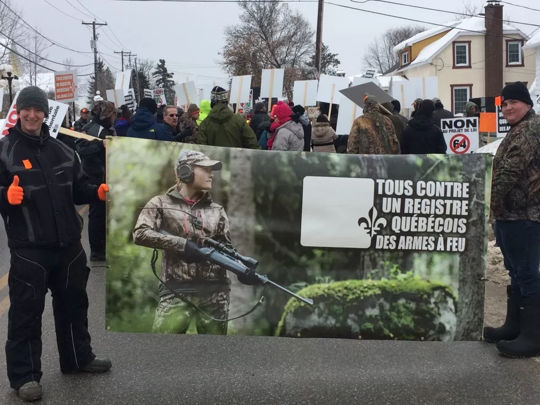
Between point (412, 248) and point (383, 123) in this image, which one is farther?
point (383, 123)

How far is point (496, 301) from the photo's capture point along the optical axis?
6.22 m

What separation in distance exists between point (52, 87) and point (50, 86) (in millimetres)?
1251

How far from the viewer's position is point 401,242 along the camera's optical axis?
4049mm

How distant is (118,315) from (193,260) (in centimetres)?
63

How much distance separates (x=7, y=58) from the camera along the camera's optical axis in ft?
175

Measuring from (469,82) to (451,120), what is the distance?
35092 millimetres

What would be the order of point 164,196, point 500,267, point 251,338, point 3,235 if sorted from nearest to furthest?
point 164,196, point 251,338, point 500,267, point 3,235

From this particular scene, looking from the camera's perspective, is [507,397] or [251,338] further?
[251,338]

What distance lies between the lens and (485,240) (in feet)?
13.6

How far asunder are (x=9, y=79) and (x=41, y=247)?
2515cm

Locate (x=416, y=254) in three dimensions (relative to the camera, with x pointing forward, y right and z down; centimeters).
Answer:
(408, 93, 33)

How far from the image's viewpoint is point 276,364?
180 inches

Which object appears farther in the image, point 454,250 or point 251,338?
point 251,338

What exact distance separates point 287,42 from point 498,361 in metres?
58.6

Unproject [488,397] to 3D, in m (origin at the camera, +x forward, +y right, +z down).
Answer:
(3.97, 1.35, 1.21)

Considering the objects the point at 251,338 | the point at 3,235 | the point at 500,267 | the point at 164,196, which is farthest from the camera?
the point at 3,235

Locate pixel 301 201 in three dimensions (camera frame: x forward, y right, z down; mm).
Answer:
(4017, 197, -7)

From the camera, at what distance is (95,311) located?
5.90 metres

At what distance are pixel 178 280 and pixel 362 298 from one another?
3.83 ft

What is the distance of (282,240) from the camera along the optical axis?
4.03m

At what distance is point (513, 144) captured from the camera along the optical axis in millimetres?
4595

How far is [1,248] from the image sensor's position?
30.3 ft
